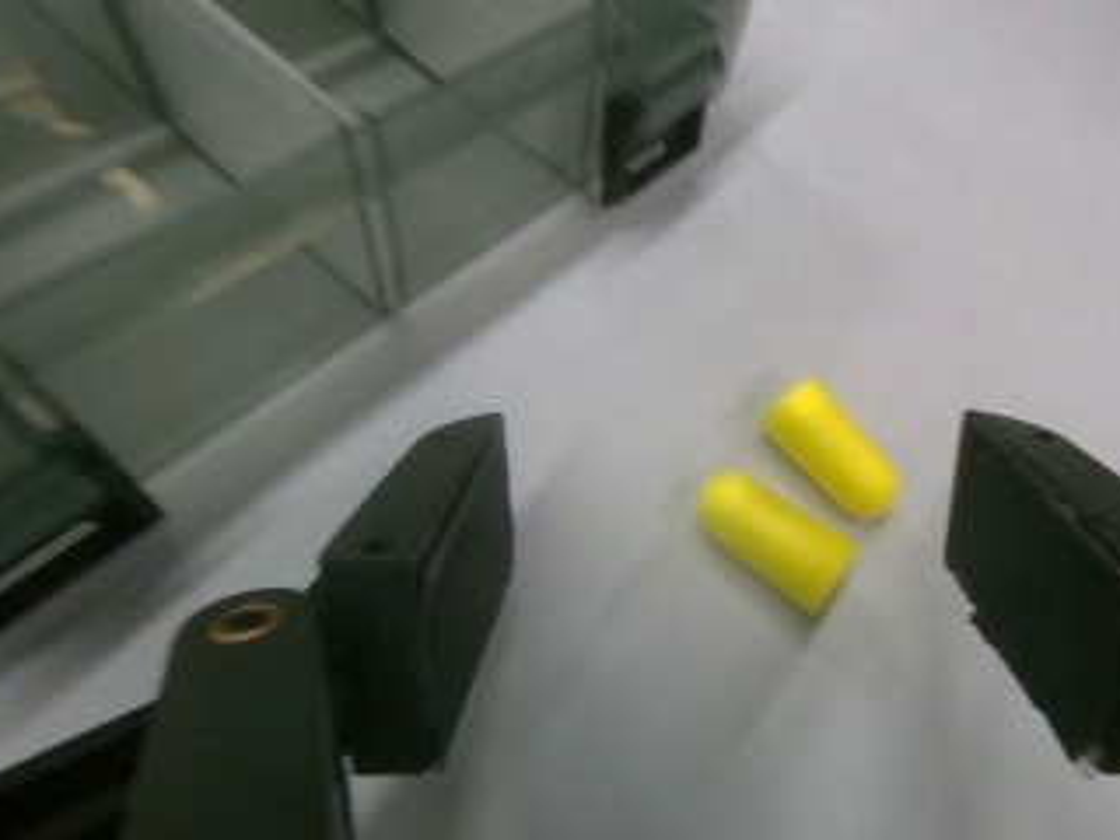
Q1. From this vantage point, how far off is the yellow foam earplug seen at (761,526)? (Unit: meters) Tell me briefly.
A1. The camera is 0.11 metres from the yellow foam earplug seen at (761,526).

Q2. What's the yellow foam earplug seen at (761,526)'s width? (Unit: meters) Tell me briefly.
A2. It measures about 0.01 metres.

